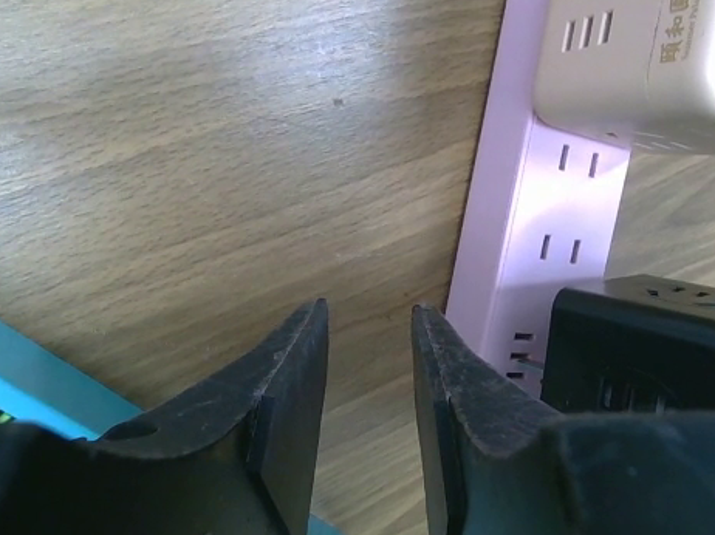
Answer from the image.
**Question:** Identify the one closer to the camera: pixel (268, 265) or pixel (604, 376).
**Answer:** pixel (604, 376)

**Question:** Identify the one closer to the camera: pixel (472, 435) or pixel (314, 378).
**Answer:** pixel (472, 435)

**Question:** Identify the one closer to the camera: pixel (136, 367) or pixel (153, 438).
**Answer:** pixel (153, 438)

**Question:** Measure how far pixel (314, 378) and pixel (604, 376) are from each other. I need it in inches. Leave out the unit.
**Answer:** 3

**Question:** So how far is pixel (641, 107) from pixel (136, 367)? I need it in inches. Leave out the unit.
**Answer:** 6

**Question:** Please tell me the depth of pixel (641, 107) as seen from the camera. I need it in inches. Leave out the unit.
**Answer:** 5

**Question:** Length of the straight line joining pixel (472, 435) and pixel (268, 265)? I need it in inches. Leave out the unit.
**Answer:** 5

